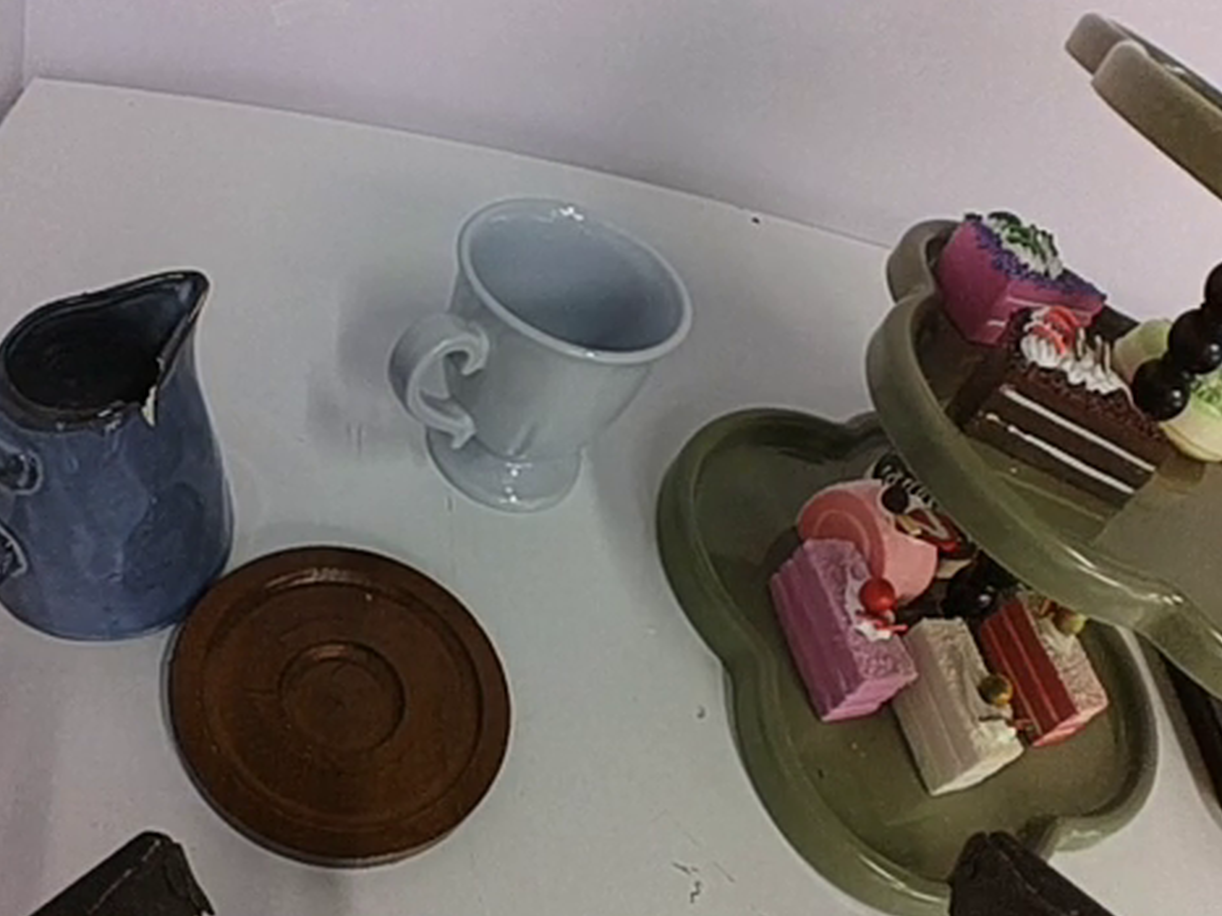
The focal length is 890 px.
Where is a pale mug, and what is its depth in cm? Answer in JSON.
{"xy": [548, 349], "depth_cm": 28.2}
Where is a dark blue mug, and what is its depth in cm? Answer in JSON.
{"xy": [85, 467], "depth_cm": 21.6}
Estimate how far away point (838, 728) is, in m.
0.328
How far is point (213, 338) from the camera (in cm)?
35.8
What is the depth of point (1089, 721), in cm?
37.6
